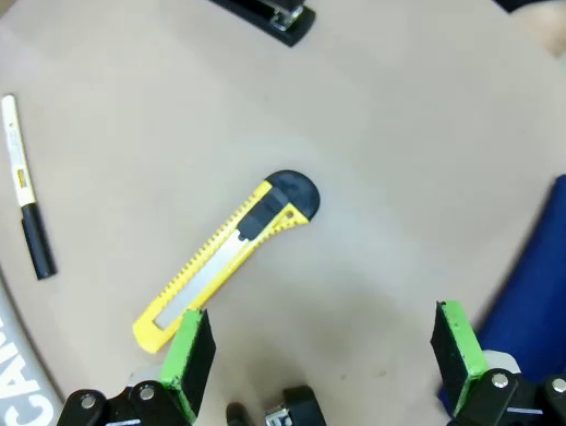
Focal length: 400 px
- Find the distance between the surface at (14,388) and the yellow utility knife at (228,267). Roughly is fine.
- roughly 16 cm
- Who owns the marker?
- Can't tell from the photo
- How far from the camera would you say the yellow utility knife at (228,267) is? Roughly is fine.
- I'd say 24 cm.
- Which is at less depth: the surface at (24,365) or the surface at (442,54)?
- The surface at (24,365), I think.
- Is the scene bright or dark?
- Bright
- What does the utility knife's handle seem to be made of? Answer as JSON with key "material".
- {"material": "plastic"}
